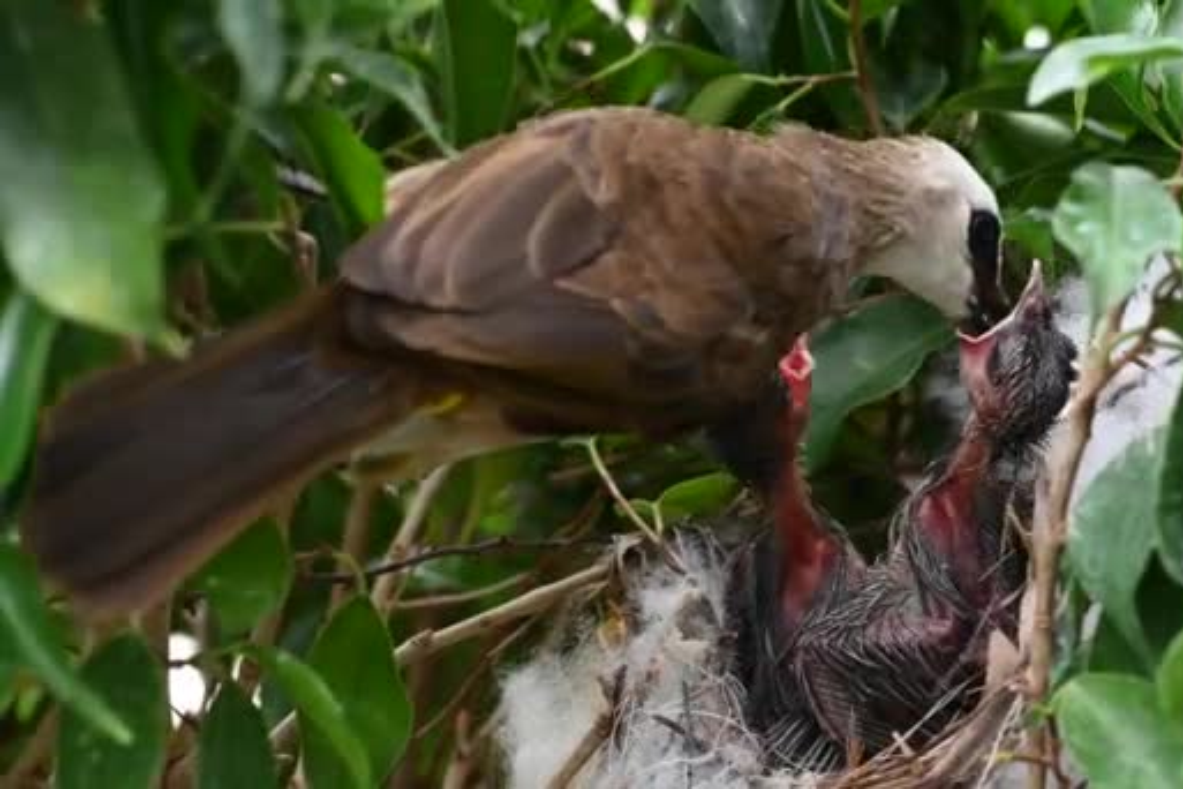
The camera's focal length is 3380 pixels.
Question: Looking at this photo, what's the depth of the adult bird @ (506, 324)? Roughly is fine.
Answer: It's roughly 0.63 metres from the lens.

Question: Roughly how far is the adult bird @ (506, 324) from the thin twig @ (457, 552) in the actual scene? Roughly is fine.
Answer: They're about 0.10 metres apart.

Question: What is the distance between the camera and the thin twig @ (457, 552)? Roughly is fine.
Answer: Estimated at 0.72 metres.

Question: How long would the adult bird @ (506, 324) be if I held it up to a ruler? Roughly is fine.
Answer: 0.20 metres or so.

